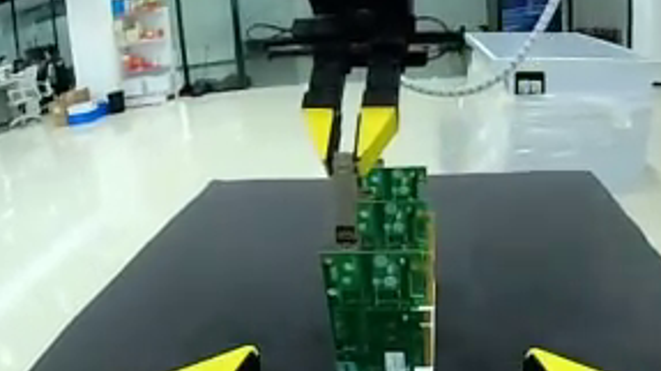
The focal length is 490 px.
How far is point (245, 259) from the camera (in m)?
0.59
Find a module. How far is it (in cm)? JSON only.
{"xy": [378, 282], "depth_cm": 30.1}
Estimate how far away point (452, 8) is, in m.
5.07
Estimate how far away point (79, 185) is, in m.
3.08
